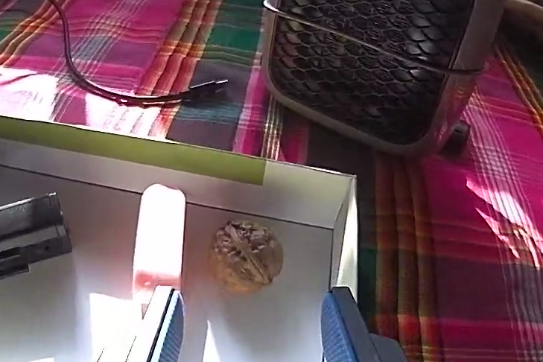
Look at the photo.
Which side edge of the image, right or left, would the grey fan heater reach first if pushed sideways along the shortest route out?
(1) left
(2) right
Answer: 2
If the grey fan heater is to end up where the walnut is now, must it go left or right in the camera view?
(1) right
(2) left
Answer: 2
